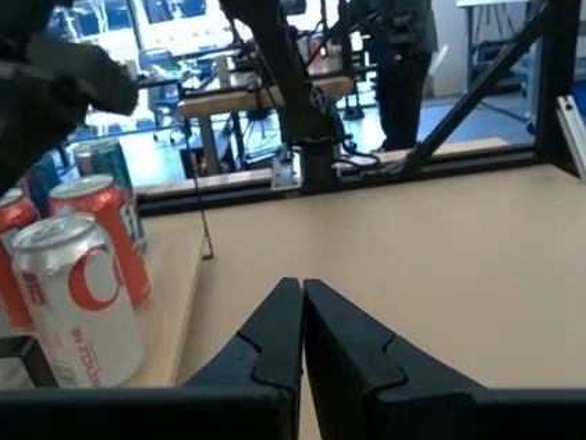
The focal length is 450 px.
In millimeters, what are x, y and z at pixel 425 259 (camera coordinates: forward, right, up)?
(535, 151, -46)

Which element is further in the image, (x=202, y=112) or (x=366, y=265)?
(x=202, y=112)

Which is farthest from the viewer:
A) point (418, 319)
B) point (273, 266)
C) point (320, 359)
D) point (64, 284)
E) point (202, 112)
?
point (202, 112)

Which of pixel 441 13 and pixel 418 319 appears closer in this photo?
pixel 418 319

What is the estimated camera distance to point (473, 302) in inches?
17.89

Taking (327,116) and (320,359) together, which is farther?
(327,116)

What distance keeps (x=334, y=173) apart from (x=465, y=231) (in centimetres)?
22.4

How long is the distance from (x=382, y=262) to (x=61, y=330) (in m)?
0.359

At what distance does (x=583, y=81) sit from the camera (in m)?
2.854

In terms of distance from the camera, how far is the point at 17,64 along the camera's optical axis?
0.715 feet

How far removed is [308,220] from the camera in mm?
668

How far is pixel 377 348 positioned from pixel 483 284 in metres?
0.448

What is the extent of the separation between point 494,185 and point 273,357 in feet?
2.326

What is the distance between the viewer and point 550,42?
660 mm

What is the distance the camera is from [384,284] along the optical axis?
0.500 m

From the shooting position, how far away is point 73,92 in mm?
239

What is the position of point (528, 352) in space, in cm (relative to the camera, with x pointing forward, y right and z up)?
(38.9, 19.4, -11.1)

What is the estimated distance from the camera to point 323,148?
699 mm

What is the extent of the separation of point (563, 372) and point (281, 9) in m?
0.433

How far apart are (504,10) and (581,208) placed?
3102 mm

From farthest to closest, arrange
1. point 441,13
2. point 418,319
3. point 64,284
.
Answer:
point 441,13
point 418,319
point 64,284

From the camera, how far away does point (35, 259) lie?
0.273 meters

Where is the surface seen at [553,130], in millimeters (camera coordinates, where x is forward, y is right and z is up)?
(707, 389, 135)
